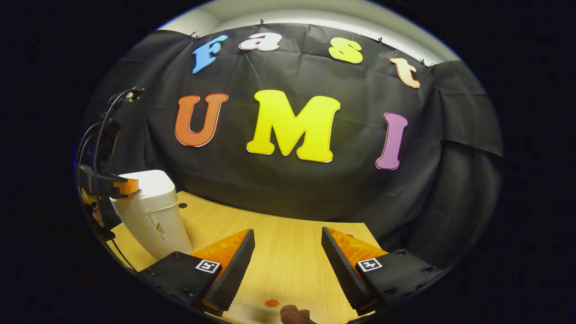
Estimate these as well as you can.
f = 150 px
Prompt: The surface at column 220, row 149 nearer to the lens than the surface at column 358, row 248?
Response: no

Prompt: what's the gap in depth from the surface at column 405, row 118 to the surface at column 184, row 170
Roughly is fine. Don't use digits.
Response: fourteen centimetres

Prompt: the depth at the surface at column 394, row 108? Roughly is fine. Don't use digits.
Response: forty-nine centimetres

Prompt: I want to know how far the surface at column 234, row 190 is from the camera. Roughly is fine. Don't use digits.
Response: sixty-five centimetres

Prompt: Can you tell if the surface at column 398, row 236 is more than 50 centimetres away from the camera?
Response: yes

